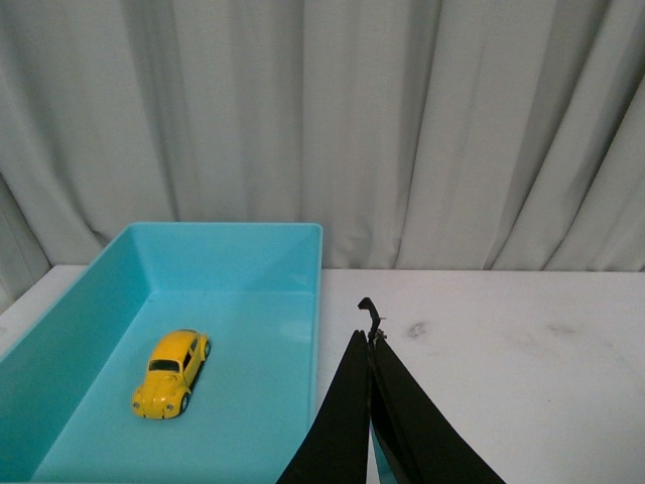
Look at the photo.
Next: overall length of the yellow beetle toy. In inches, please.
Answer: Approximately 3.5 inches.
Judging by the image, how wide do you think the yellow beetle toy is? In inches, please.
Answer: That'd be about 1.8 inches.
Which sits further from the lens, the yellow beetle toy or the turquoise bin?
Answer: The more distant is the turquoise bin.
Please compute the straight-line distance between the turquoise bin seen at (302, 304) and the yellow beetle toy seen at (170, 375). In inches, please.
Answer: ~7.7 inches
